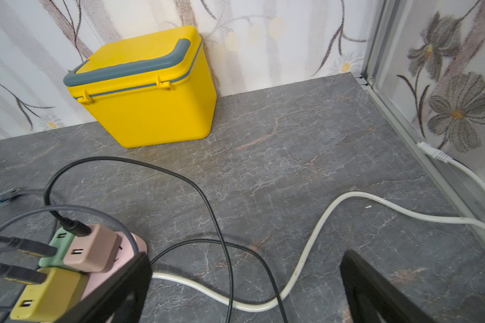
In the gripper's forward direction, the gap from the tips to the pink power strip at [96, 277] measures 80 millimeters.
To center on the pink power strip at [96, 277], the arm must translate left.
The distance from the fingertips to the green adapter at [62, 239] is 246 millimeters.
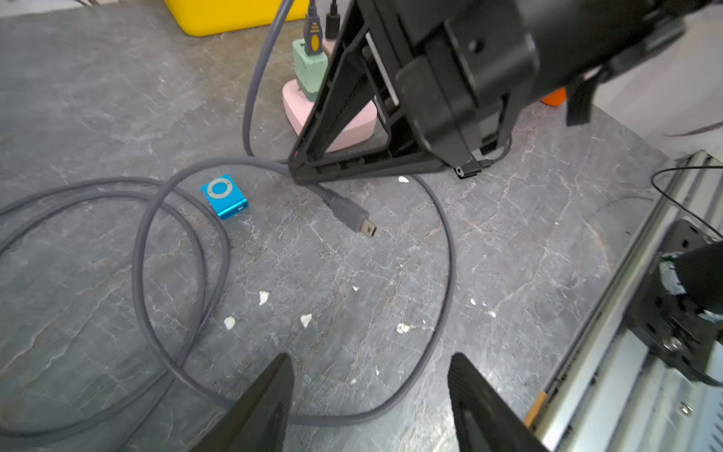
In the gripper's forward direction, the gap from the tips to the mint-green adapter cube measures 242 millimeters.
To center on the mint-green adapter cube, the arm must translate left.
